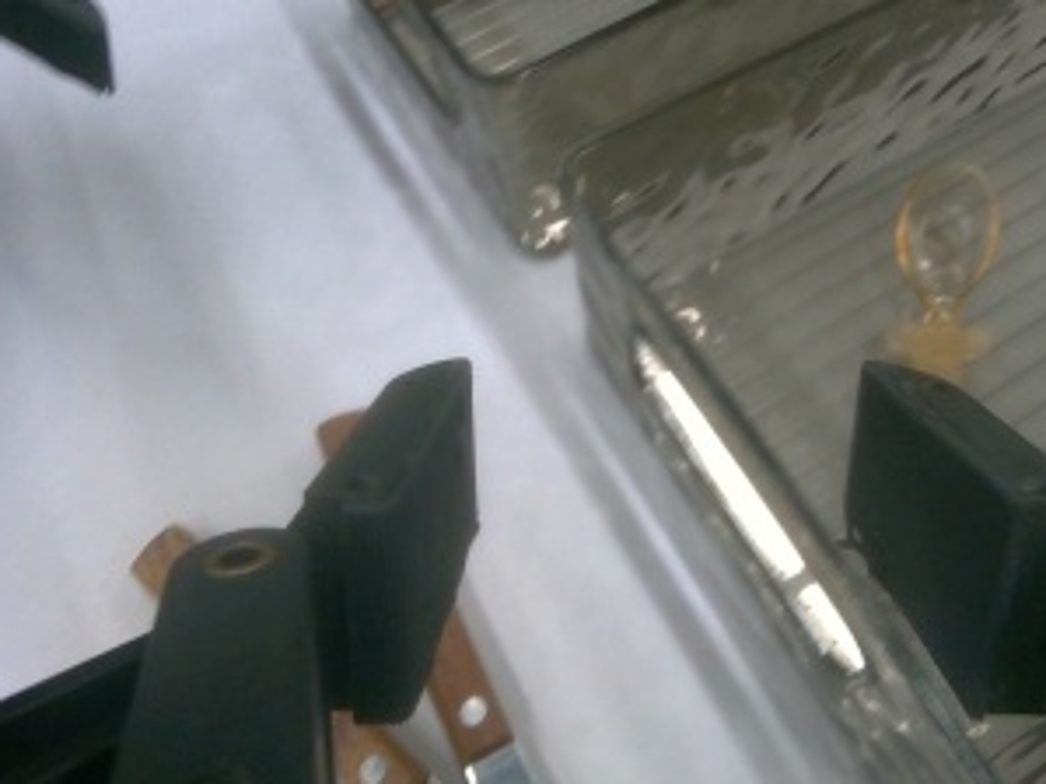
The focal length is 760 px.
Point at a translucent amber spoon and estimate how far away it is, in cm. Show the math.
Location: (946, 229)
Edge pixels: (901, 270), (984, 276)
Span in pixels = √((984 - 901)² + (276 - 270)²) = 83 px
True span ≈ 2.6 cm
Distance = focal length × true span / span in pixels = 760 × 2.6 / 83 = 23.8 cm
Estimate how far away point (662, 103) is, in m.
0.172
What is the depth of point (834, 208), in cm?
24.5
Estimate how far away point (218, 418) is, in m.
0.229
